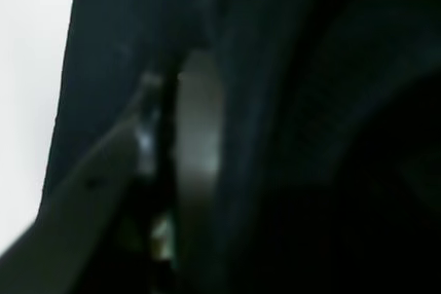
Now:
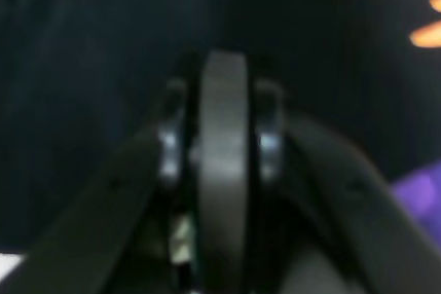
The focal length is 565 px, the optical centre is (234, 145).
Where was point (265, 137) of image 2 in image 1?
moved
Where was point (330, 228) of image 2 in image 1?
on the gripper
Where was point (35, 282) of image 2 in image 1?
on the gripper
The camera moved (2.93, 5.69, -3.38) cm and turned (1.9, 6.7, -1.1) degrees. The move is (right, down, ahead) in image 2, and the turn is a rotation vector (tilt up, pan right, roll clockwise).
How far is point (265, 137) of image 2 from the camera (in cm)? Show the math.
In image 1: it moved, so can't triangulate
Estimated depth ≈ 9.2 cm
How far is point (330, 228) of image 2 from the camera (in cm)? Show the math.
In image 1: it moves with the camera, so can't triangulate
Estimated depth ≈ 7.7 cm
